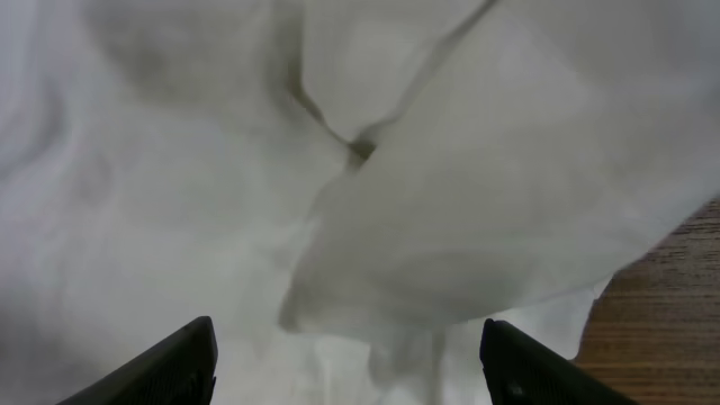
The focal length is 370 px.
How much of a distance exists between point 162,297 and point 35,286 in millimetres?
75

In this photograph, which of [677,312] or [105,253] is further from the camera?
[105,253]

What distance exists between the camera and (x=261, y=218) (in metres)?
0.142

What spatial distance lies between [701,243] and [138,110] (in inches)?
7.49

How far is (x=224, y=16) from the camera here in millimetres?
113

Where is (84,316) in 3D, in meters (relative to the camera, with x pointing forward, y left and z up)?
(0.186, 0.140, -0.059)

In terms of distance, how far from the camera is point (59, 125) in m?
0.145

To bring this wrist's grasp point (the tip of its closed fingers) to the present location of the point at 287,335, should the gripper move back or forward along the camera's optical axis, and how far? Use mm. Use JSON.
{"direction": "forward", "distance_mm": 63}

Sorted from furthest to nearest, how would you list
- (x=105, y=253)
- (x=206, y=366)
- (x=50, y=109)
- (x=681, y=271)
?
1. (x=105, y=253)
2. (x=50, y=109)
3. (x=681, y=271)
4. (x=206, y=366)

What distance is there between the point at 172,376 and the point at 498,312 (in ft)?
0.353

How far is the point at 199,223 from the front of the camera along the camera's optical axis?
0.496 feet

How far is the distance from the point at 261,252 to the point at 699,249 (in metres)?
0.145

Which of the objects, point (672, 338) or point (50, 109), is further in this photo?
point (50, 109)

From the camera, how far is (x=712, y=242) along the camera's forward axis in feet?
0.344

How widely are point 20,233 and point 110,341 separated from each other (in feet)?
0.221

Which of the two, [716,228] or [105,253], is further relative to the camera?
[105,253]

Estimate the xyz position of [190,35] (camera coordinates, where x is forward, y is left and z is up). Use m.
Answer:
(0.119, 0.054, 0.054)

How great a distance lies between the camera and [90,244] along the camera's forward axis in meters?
0.168

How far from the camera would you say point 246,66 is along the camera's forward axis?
11.8 cm

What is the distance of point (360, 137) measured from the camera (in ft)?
0.392

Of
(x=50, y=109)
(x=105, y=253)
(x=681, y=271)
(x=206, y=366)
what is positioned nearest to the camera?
(x=206, y=366)

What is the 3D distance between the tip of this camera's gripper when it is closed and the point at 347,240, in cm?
4.1

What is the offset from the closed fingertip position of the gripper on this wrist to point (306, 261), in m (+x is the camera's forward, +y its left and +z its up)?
(0.045, 0.019, 0.012)

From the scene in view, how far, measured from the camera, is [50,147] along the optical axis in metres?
0.150

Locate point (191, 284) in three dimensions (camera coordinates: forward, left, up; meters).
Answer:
(0.163, 0.074, -0.037)

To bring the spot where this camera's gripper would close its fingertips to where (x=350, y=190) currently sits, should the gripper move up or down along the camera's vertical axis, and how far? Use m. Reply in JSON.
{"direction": "up", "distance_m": 0.038}

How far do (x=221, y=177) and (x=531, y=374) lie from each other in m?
0.118
